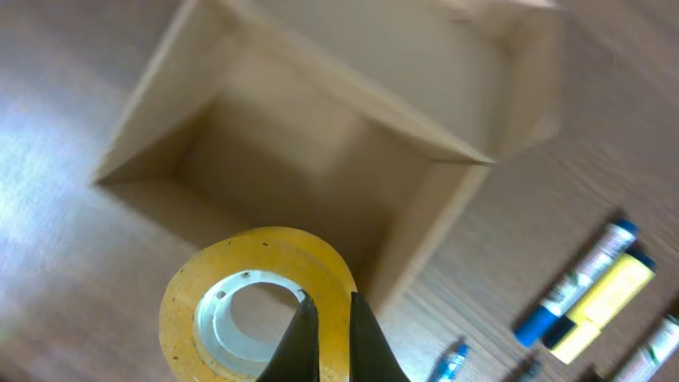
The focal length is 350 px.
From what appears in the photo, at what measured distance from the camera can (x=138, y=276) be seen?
0.314 m

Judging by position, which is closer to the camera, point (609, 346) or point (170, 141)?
point (170, 141)

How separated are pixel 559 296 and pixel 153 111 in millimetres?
354

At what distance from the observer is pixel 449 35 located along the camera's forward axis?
286 millimetres

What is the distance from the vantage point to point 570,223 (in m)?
0.304

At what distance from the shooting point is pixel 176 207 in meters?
0.265

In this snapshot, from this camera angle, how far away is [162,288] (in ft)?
1.034

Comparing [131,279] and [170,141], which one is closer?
[170,141]

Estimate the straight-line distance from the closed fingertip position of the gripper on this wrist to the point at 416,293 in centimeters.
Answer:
23.8

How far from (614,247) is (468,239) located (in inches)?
4.78

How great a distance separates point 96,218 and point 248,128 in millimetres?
162

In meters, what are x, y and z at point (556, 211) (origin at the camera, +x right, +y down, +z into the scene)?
(0.195, 0.020, 0.303)

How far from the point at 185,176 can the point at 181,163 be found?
1.1 centimetres

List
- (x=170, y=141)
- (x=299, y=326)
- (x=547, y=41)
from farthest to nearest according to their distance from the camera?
(x=547, y=41), (x=170, y=141), (x=299, y=326)

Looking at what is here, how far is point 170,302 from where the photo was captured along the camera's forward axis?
9.4 centimetres

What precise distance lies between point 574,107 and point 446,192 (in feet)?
0.523

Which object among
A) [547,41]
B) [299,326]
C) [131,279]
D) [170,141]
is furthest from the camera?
[131,279]

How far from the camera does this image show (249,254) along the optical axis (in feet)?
0.301

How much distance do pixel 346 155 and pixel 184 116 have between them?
0.133 meters

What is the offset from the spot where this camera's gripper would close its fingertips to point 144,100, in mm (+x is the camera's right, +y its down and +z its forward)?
(-114, -88, 109)

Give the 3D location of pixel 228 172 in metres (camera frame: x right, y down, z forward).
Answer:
(-0.094, -0.015, 0.300)

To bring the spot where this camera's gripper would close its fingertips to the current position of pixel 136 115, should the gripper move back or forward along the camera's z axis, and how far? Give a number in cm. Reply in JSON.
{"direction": "forward", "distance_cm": 11.1}

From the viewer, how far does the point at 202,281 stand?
93 mm

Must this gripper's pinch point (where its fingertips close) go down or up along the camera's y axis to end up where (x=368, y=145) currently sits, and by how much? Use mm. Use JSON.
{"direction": "up", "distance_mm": 73}

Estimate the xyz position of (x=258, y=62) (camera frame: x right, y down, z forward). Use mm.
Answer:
(-66, -108, 290)

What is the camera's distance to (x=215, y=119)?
0.969 feet

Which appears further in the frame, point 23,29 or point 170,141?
point 23,29
